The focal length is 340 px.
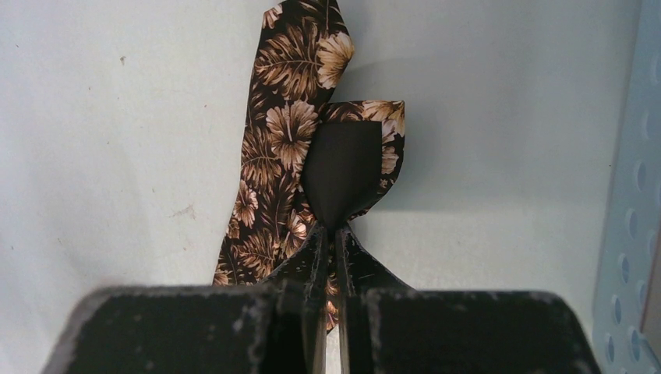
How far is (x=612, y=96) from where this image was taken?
0.110m

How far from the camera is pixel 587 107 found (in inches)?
4.45

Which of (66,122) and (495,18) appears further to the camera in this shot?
(66,122)

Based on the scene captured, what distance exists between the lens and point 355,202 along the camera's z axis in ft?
0.422

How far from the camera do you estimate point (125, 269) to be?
239mm

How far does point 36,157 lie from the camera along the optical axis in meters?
0.242

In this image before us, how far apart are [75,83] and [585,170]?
27.1 centimetres

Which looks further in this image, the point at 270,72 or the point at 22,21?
the point at 22,21

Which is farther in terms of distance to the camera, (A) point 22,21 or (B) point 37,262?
(B) point 37,262

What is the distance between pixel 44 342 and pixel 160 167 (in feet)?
0.880

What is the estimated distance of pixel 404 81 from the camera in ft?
0.437

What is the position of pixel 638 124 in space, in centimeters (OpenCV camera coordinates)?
(9.4, -2.0, 10.3)

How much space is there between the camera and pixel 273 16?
131mm

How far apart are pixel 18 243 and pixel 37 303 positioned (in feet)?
0.196

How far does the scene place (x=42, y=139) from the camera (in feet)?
0.765

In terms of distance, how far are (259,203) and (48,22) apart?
0.179 metres

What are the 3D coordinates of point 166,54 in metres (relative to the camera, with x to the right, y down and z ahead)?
(-0.087, -0.069, 0.173)

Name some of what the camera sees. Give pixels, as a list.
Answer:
- tie [273, 156]
